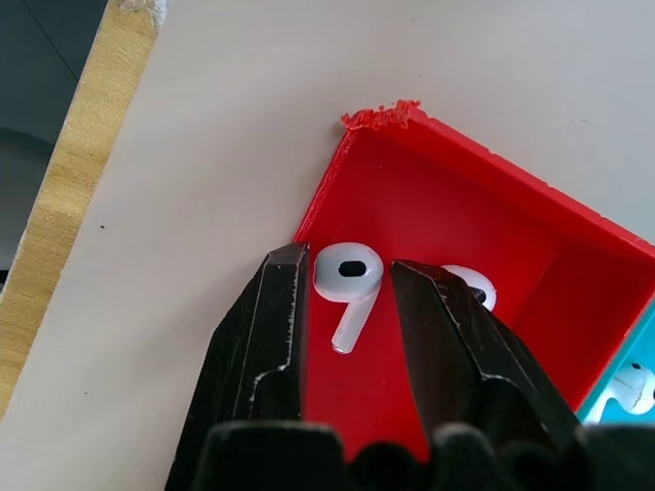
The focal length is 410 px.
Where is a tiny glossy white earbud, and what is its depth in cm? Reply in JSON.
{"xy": [483, 283], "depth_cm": 10.9}
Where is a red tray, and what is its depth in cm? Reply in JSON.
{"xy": [412, 189], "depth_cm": 11.0}
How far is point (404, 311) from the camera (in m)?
0.097
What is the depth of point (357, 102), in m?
0.105
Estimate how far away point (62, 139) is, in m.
0.098
